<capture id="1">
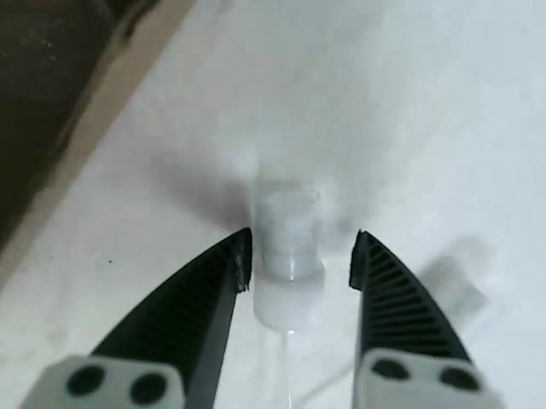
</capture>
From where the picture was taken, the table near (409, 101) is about 12.5 centimeters away.
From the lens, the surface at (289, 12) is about 11.5 centimeters away.
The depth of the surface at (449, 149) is 13.3 centimeters.
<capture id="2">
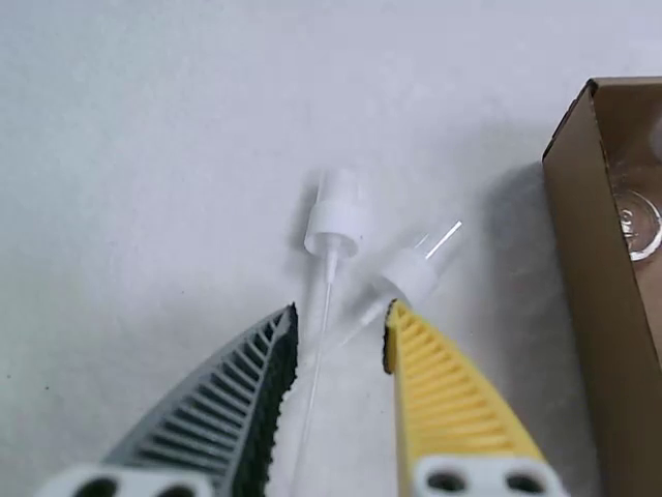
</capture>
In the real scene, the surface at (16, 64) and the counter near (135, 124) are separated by 12.0 centimeters, point to point.
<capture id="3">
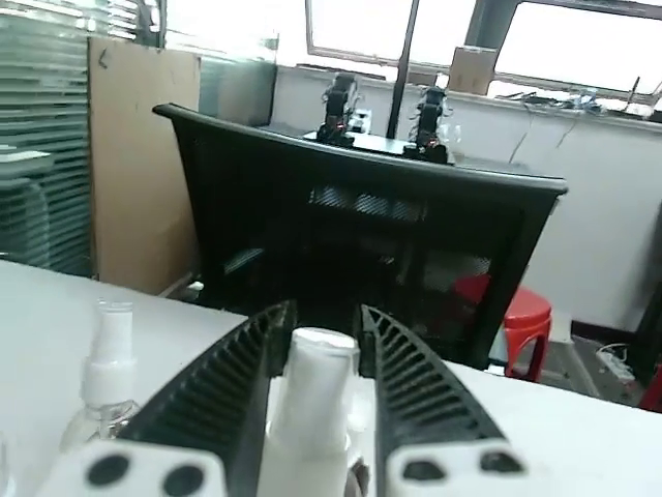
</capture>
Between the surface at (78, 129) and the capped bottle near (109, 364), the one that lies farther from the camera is the surface at (78, 129).
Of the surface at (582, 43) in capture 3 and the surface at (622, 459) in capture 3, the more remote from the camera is the surface at (582, 43) in capture 3.
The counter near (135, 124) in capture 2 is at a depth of 27.6 centimeters.
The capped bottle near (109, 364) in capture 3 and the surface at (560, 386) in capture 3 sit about 190.0 centimeters from each other.
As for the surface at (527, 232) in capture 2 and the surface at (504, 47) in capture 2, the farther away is the surface at (504, 47) in capture 2.
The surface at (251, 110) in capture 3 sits 198.7 centimeters from the camera.
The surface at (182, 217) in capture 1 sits 14.1 centimeters from the camera.
